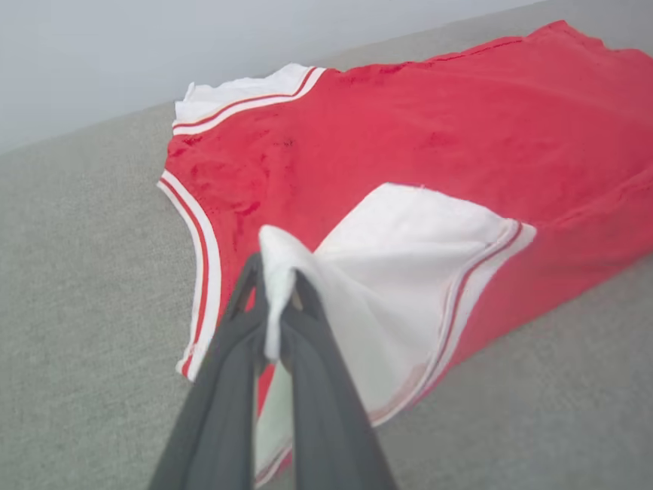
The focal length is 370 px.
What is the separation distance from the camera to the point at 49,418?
176 mm

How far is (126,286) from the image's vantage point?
0.223m

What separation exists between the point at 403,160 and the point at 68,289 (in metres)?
0.251

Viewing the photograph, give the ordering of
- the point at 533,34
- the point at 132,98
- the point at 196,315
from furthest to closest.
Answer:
1. the point at 132,98
2. the point at 533,34
3. the point at 196,315

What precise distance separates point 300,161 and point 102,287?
0.166 meters

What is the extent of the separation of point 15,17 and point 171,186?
1.278 ft

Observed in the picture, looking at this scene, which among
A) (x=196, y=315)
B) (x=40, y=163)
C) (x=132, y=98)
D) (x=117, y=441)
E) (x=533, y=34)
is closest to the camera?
(x=117, y=441)

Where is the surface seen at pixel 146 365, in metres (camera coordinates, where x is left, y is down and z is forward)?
(0.097, 0.066, 0.192)

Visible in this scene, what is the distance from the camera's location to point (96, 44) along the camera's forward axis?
467 millimetres

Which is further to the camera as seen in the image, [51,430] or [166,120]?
[166,120]

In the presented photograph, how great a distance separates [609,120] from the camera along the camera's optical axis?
30.1 cm

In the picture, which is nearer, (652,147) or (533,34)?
(652,147)

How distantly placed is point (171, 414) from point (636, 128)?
37.9 centimetres

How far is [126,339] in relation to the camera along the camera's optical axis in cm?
20.1

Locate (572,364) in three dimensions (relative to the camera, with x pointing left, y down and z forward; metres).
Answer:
(-0.125, 0.061, 0.197)

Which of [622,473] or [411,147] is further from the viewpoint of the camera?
[411,147]

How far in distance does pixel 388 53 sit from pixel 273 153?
21.7cm

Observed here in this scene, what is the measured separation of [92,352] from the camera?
19.7cm

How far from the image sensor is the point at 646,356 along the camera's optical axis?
0.657ft

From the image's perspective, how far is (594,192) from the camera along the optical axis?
0.829 feet

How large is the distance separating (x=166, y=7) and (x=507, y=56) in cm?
43.5

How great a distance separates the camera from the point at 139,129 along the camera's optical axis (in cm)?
34.7

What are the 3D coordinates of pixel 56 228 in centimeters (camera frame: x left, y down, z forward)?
(20.6, -1.3, 26.0)
